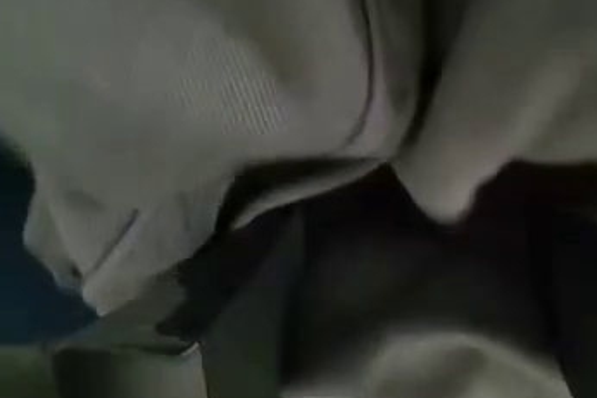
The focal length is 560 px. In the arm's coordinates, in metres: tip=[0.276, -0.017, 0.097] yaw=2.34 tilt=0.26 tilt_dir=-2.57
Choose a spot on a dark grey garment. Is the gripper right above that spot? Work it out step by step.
Dark grey garment: pixel (409, 76)
Where the gripper would land: (416, 224)
Offset right in the image: about -0.004 m
Offset up in the image: about 0.029 m
Image right, in the arm's axes = (cos(yaw), sin(yaw)) = (cos(2.34), sin(2.34)) = (-0.696, 0.718)
Image up, in the arm's axes = (-sin(yaw), cos(yaw)) = (-0.718, -0.696)
Move = offset right * image right + offset up * image up = -0.004 * (-0.696, 0.718) + 0.029 * (-0.718, -0.696) = (-0.018, -0.023) m
New position = tip + move = (0.276, -0.017) + (-0.018, -0.023) = (0.258, -0.040) m
Length of the move = sqrt((-0.018)^2 + (-0.023)^2) = 0.029 m
Lined up (within 0.02 m)? 0.029 >= 0.02, so no
